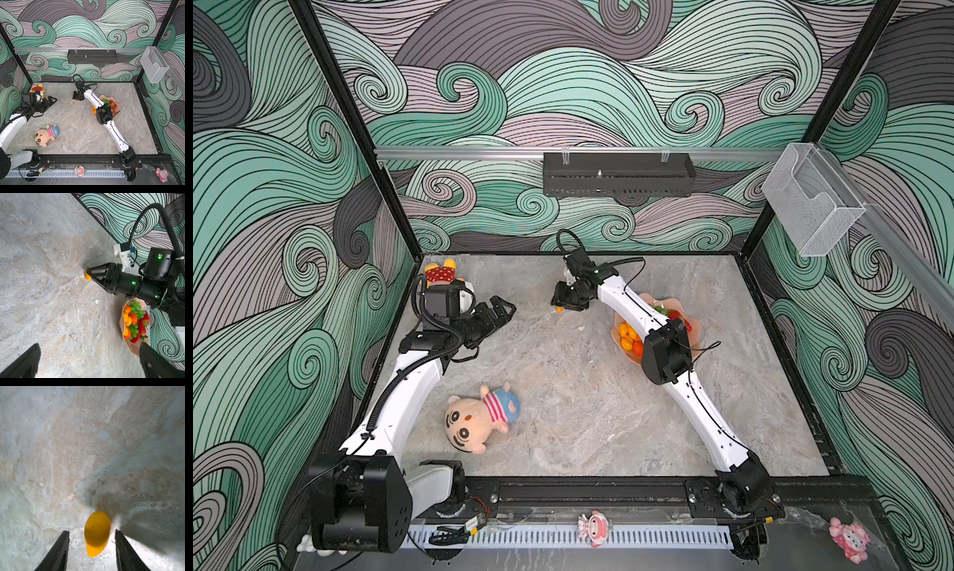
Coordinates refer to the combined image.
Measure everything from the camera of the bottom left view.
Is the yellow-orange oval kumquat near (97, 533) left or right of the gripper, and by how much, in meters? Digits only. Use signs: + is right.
0.007
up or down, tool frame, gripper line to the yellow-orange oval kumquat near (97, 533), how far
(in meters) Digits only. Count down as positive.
-0.007
